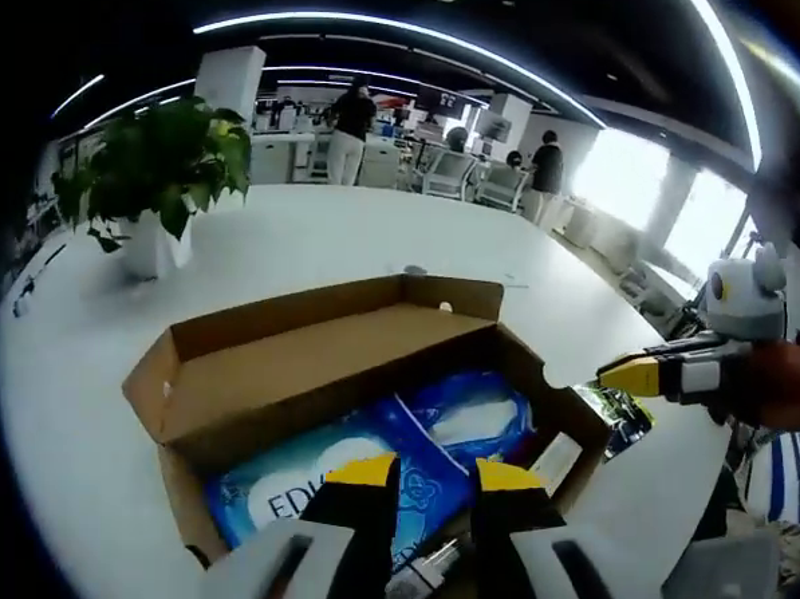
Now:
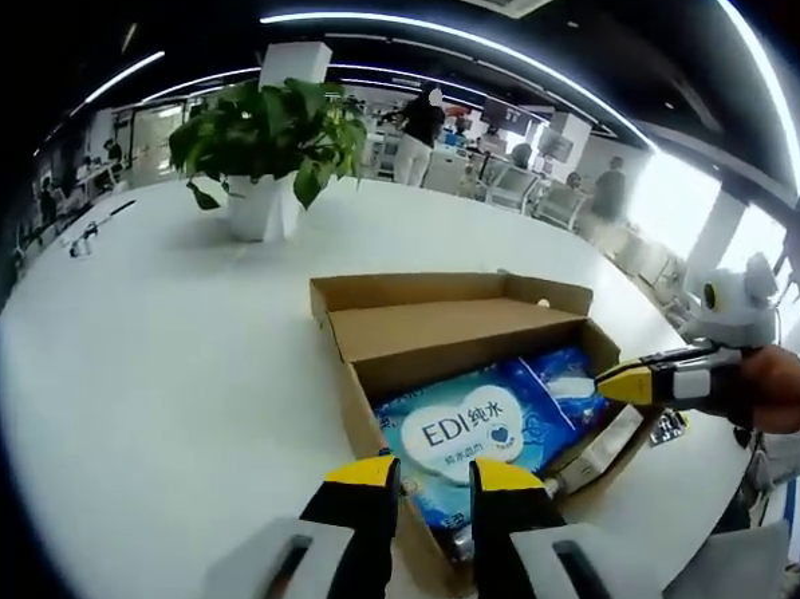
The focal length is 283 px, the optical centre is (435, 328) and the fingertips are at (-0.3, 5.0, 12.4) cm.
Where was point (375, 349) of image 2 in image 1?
[207, 414]
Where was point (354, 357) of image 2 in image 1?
[169, 435]
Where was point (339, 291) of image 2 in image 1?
[198, 334]
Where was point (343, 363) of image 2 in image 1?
[157, 445]
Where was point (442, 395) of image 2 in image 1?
[295, 457]
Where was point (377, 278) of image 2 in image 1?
[246, 308]
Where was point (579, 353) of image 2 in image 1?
[490, 370]
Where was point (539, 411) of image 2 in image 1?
[420, 466]
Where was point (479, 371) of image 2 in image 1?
[345, 419]
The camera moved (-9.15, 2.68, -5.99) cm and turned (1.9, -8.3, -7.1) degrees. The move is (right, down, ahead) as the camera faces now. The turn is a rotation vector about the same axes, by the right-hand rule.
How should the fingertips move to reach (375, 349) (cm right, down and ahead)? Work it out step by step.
Same point in image 1: (207, 414)
Lens distortion: too large to triangulate
Depth ≈ 19.7 cm
Right of the camera = (x − centre x) × depth ÷ focal length = (375 − 435) × 19.7 ÷ 283 = -4.2 cm
Down from the camera = (y − centre y) × depth ÷ focal length = (349 − 328) × 19.7 ÷ 283 = 1.5 cm
From the fingertips = (right, down, depth) − fingertips = (-4.2, 1.5, 19.7) − (-0.3, 5.0, 12.4) = (-3.9, -3.5, 7.3) cm
Between the fingers? no
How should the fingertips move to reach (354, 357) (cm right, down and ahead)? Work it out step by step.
Same point in image 1: (169, 435)
Lens distortion: too large to triangulate
Depth ≈ 18.1 cm
Right of the camera = (x − centre x) × depth ÷ focal length = (354 − 435) × 18.1 ÷ 283 = -5.2 cm
Down from the camera = (y − centre y) × depth ÷ focal length = (357 − 328) × 18.1 ÷ 283 = 1.9 cm
From the fingertips = (right, down, depth) − fingertips = (-5.2, 1.9, 18.1) − (-0.3, 5.0, 12.4) = (-4.9, -3.1, 5.7) cm
Between the fingers? no
